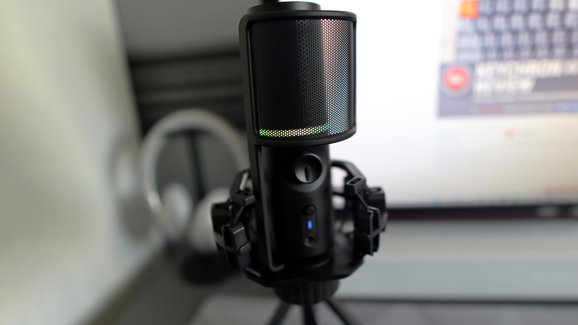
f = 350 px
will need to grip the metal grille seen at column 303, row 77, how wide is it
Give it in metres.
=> Approx. 0.081 metres.
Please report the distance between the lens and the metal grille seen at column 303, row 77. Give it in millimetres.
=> Approx. 235 millimetres.
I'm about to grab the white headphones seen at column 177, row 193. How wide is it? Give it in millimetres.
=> Approx. 189 millimetres.
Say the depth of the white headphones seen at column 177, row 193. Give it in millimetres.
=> Approx. 527 millimetres.
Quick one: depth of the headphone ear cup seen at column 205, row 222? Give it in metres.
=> Approx. 0.505 metres.
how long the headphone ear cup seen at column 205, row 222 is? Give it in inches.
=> Approx. 3.8 inches.
